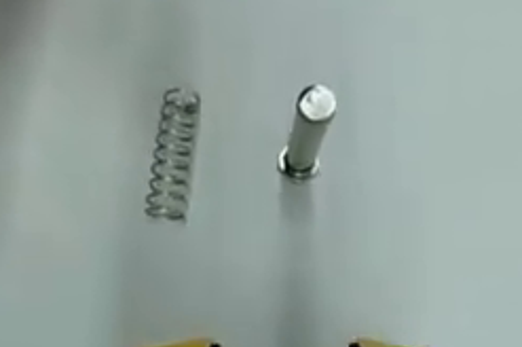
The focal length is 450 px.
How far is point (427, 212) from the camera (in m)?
0.178
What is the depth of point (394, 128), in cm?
19.1
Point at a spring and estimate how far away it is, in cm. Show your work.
Pixel: (178, 121)
Endpoints: (164, 219), (184, 89)
Apparent span = √((184 − 164)² + (219 − 89)²) = 132 px
Real span ≈ 5.6 cm
Depth = focal length × real span / apparent span = 450 × 5.6 / 132 = 19.1 cm
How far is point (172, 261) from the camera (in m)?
0.167
